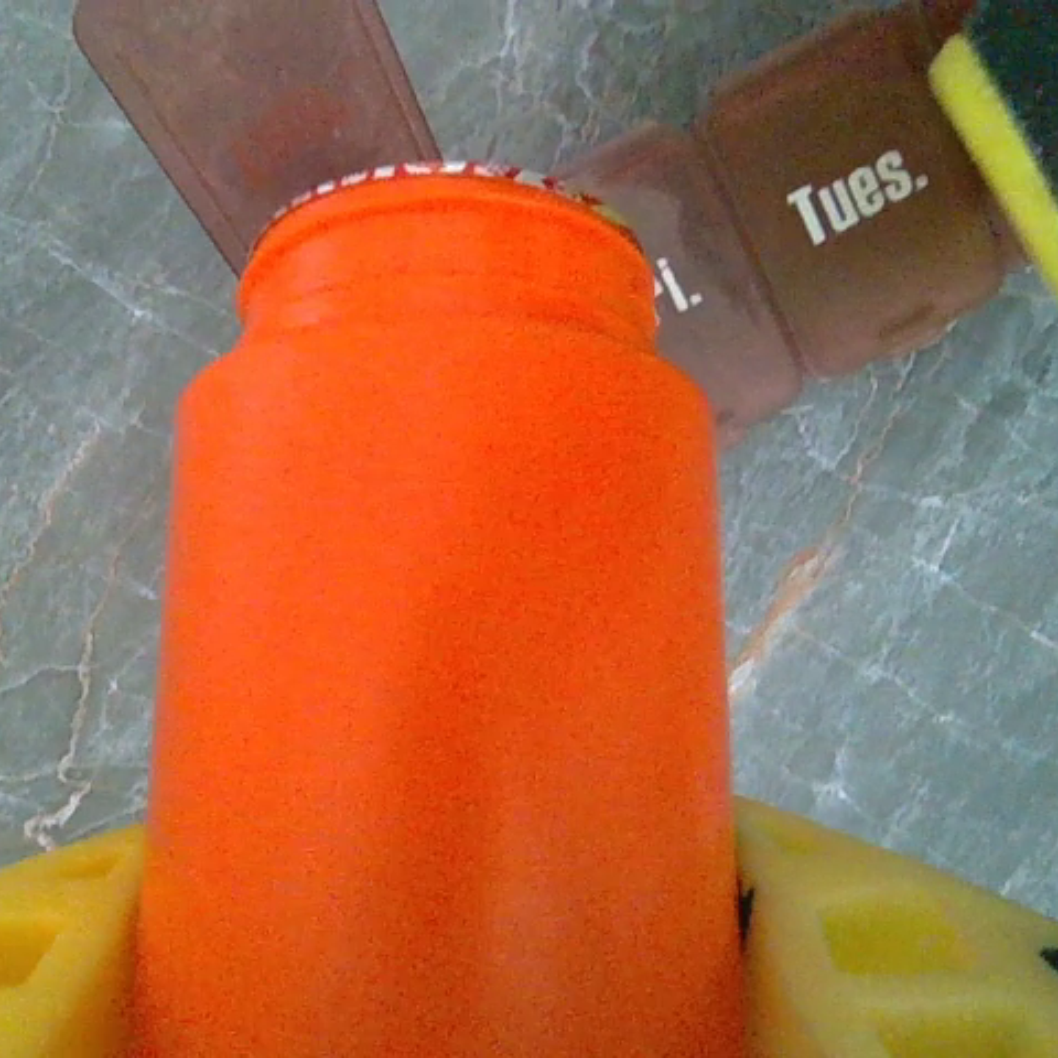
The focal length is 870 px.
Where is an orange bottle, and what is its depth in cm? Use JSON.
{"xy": [439, 787], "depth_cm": 6.0}
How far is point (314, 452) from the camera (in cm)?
6.5
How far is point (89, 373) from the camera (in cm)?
13.1
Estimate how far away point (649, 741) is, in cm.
6.4
